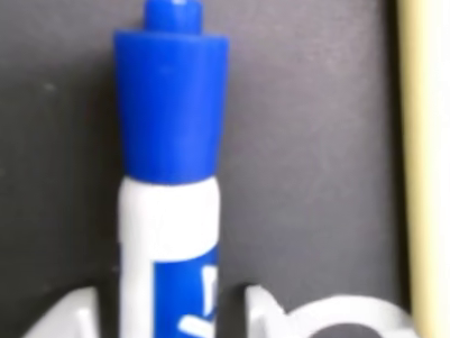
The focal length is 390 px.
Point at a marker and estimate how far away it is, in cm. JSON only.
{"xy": [172, 66], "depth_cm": 5.2}
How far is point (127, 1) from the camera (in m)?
0.068
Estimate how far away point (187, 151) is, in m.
0.057
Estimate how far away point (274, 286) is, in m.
0.081
